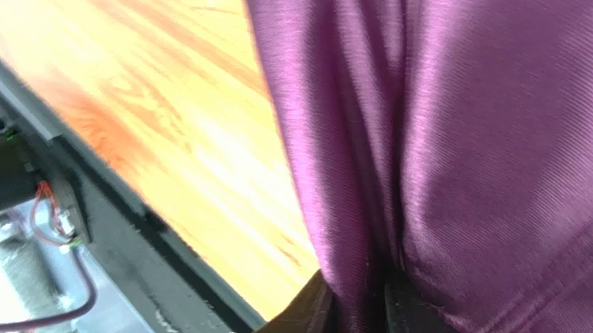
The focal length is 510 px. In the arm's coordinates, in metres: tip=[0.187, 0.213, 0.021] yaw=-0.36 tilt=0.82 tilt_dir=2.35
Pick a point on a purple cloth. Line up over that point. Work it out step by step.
Purple cloth: at (576, 103)
Going straight down, the gripper lands at: (384, 260)
Gap right in the image ≈ 0.047 m
Gap up in the image ≈ 0.062 m
Image right, in the arm's axes = (cos(yaw), sin(yaw)) = (cos(-0.36), sin(-0.36)) = (0.936, -0.352)
Image up, in the arm's axes = (-sin(yaw), cos(yaw)) = (0.352, 0.936)
Move = gap right · image right + gap up · image up = 0.047 · (0.936, -0.352) + 0.062 · (0.352, 0.936) = (0.066, 0.041) m
Goal = tip + move = (0.187, 0.213) + (0.066, 0.041) = (0.253, 0.254) m
Distance to move = √(0.066² + 0.041²) = 0.078 m
Lined up before the move (within 0.02 m)? 0.078 ≥ 0.02, so no
